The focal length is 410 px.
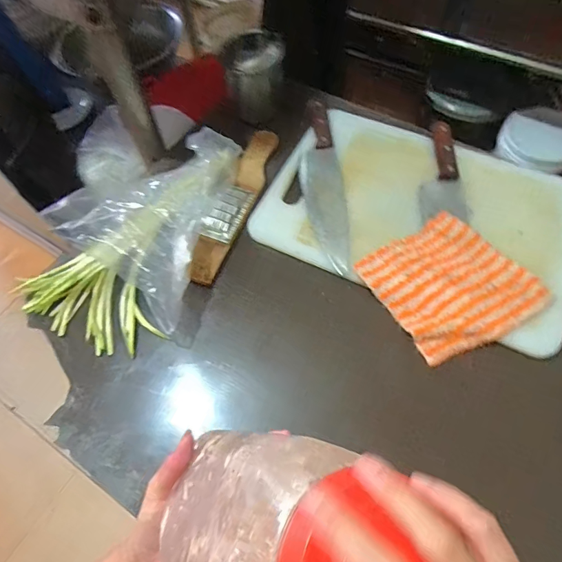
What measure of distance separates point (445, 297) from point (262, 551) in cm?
40.9

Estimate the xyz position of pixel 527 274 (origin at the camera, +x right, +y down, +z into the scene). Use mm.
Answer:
(318, -8, 536)

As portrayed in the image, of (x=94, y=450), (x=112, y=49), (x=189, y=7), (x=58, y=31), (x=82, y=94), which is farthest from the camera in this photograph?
(x=189, y=7)

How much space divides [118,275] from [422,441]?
1.568ft

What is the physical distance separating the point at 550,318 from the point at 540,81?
1302 mm

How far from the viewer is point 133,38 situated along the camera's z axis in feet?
3.265

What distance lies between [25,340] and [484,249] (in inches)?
26.36

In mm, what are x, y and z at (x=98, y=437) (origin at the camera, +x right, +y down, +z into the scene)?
(-220, 189, 490)

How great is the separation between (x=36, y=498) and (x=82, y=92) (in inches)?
47.71

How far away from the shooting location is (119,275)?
567mm

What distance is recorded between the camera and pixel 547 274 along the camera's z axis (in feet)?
1.769

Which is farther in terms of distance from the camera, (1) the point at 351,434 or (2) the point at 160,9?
(2) the point at 160,9

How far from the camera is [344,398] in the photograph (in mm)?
562

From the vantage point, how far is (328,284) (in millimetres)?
569

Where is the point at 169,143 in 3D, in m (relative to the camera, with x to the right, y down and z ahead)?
(-0.192, -0.237, 0.708)

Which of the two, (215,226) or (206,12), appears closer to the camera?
(215,226)

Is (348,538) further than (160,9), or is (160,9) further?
(160,9)

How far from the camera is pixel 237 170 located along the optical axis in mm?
652

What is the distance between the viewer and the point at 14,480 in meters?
1.296

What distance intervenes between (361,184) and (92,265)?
0.406m

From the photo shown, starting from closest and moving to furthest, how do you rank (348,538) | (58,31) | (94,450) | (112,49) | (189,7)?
(348,538) → (94,450) → (112,49) → (58,31) → (189,7)

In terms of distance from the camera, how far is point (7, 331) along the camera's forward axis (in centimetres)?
58.3

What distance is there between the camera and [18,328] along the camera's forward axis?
1.947ft
